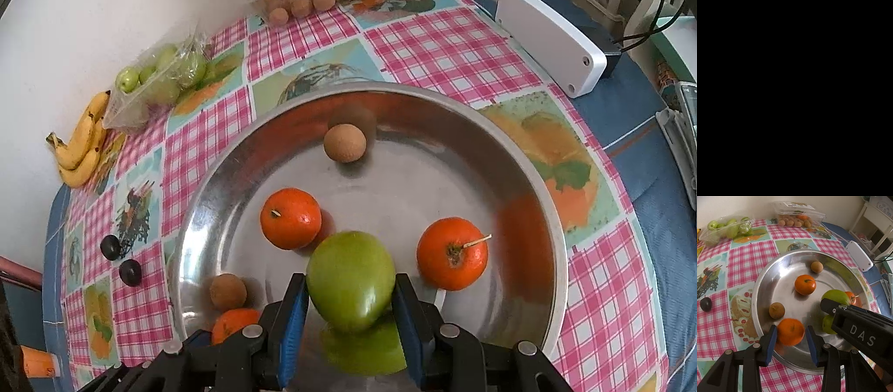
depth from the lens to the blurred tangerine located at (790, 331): 0.105 m
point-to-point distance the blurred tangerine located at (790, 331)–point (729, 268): 0.190 m
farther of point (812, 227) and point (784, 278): Point (812, 227)
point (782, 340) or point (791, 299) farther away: Point (791, 299)
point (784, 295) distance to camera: 0.171 m
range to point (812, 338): 0.090 m
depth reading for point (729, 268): 0.174 m
